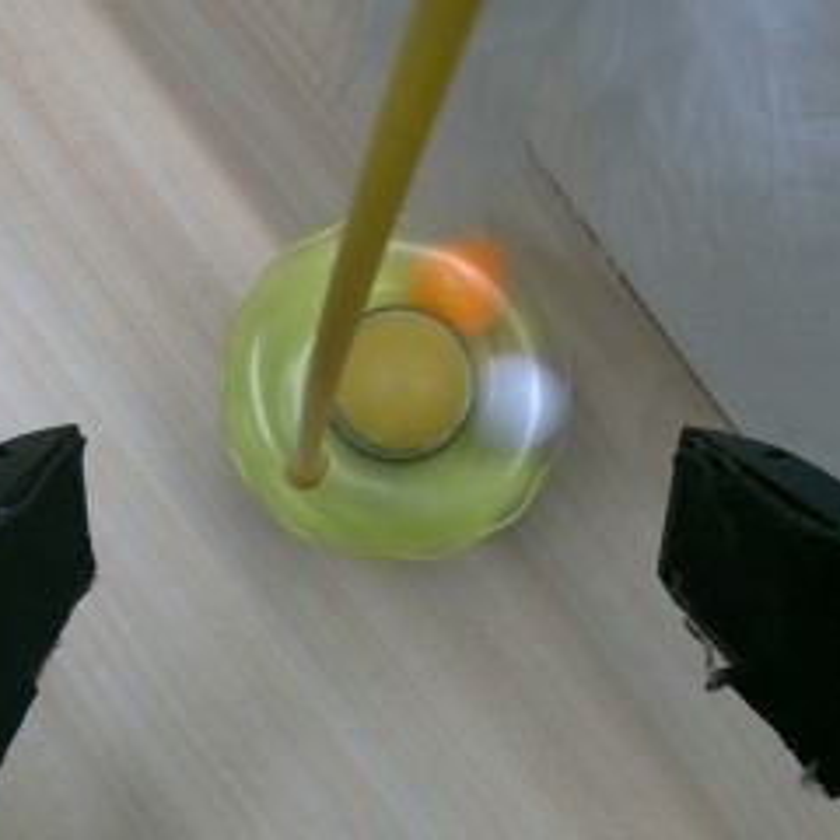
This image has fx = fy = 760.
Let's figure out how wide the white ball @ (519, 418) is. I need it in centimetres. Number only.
2.3
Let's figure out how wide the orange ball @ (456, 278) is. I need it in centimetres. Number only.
2.3
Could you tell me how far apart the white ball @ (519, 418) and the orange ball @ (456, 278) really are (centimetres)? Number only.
3.7
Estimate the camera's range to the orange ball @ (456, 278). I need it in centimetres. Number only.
18.3
